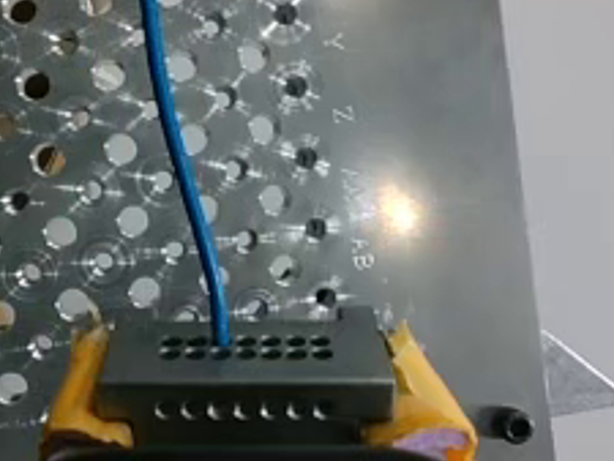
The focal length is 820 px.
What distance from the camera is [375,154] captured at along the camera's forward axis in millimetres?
235

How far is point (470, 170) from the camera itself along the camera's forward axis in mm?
241

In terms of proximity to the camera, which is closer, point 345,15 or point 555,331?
point 345,15

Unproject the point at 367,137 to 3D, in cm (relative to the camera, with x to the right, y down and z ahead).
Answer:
(1.7, -2.6, 23.4)

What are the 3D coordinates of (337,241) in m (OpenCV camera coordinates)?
(0.008, 0.003, 0.234)

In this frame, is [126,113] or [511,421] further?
[511,421]

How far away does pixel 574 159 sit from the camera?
0.268 metres

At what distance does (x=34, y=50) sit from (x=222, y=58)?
0.165ft

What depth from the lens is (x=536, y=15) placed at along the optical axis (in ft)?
0.851

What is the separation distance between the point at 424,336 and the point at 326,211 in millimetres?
47

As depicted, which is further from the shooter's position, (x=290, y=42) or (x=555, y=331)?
(x=555, y=331)

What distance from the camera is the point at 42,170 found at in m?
0.216

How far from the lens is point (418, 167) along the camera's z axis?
238 millimetres

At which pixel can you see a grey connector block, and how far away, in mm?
(246,353), 117 mm

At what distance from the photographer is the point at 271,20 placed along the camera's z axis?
227mm

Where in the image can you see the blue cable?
[173, 129]

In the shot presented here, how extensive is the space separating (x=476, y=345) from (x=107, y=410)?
155mm

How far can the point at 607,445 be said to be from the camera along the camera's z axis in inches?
10.86

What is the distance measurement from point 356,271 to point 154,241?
58 mm
